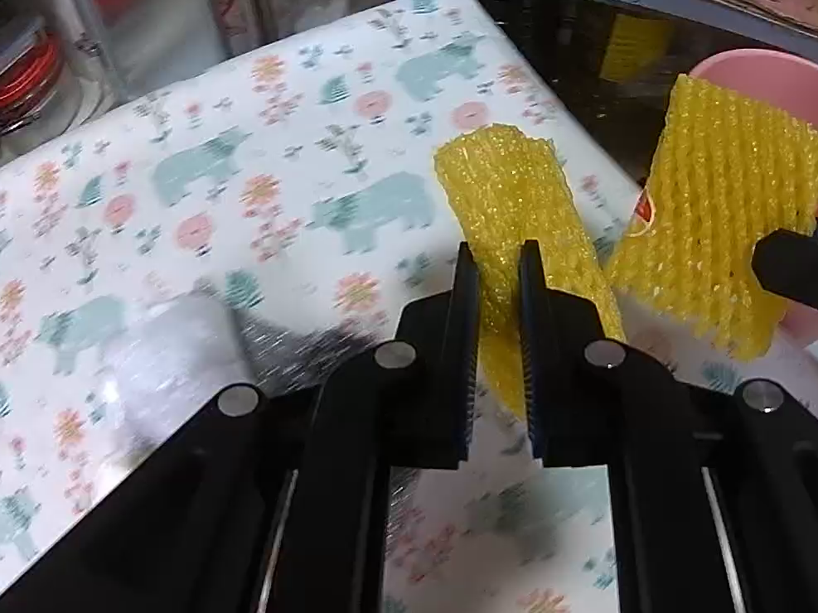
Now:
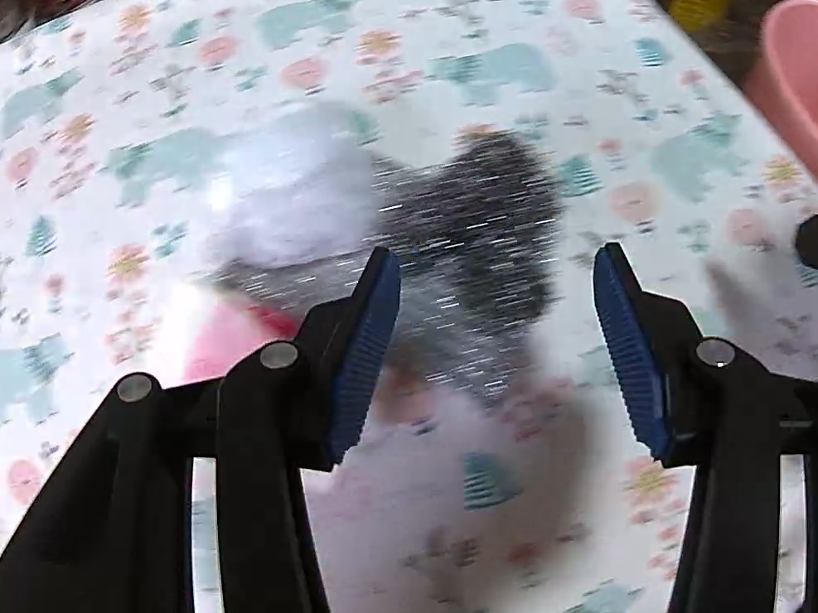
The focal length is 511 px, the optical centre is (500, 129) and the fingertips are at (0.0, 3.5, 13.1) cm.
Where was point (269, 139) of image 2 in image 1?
[140, 347]
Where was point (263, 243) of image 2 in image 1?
[158, 430]
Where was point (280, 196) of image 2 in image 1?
[159, 395]
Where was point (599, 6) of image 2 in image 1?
[488, 111]
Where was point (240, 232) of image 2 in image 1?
[136, 422]
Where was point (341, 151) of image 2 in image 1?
[205, 351]
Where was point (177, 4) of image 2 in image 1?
[81, 160]
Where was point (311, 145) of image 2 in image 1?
[175, 349]
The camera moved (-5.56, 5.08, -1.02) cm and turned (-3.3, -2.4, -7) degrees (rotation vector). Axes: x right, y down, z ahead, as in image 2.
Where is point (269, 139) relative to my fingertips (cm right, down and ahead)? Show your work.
Same point in image 1: (140, 347)
Lens distortion: too large to triangulate
Depth ≈ 16.1 cm
Right of the camera ≈ -7.8 cm
Down from the camera ≈ 0.3 cm
From the fingertips = (right, down, depth) − fingertips = (-7.8, 0.3, 16.1) − (0.0, 3.5, 13.1) = (-7.8, -3.2, 3.0) cm
Between the fingers? no
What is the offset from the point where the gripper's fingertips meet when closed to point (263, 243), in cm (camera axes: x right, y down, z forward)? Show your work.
Same point in image 1: (158, 430)
Lens distortion: too large to triangulate
Depth ≈ 15.8 cm
Right of the camera ≈ -8.1 cm
Down from the camera ≈ 3.9 cm
From the fingertips = (right, down, depth) − fingertips = (-8.1, 3.9, 15.8) − (0.0, 3.5, 13.1) = (-8.1, 0.4, 2.7) cm
Between the fingers? no
